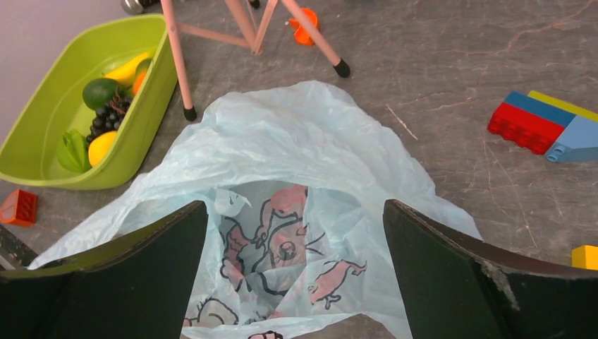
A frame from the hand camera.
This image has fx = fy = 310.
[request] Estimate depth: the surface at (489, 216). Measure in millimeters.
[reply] 324 millimeters
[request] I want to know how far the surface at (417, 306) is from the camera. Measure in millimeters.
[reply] 108 millimeters
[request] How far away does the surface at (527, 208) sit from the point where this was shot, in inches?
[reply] 12.4 inches
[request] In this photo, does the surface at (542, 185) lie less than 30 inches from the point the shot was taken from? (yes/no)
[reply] yes
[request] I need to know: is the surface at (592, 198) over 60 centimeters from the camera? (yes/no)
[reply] no
